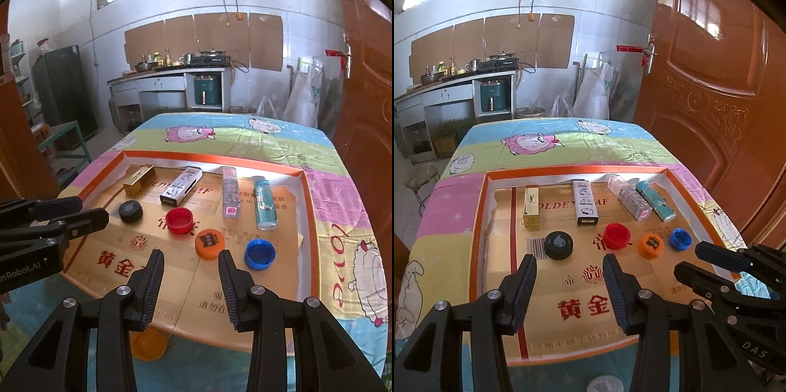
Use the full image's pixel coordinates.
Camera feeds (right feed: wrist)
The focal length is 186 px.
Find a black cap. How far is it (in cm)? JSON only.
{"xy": [559, 245], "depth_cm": 18.4}
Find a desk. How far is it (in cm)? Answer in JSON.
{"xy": [543, 145], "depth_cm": 36.9}
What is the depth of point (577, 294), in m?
0.17
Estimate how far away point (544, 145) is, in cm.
36.7
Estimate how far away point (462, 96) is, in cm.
109.7
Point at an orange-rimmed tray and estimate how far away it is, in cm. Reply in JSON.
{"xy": [482, 211], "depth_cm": 20.1}
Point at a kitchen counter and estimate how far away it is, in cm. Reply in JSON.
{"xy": [452, 85], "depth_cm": 99.0}
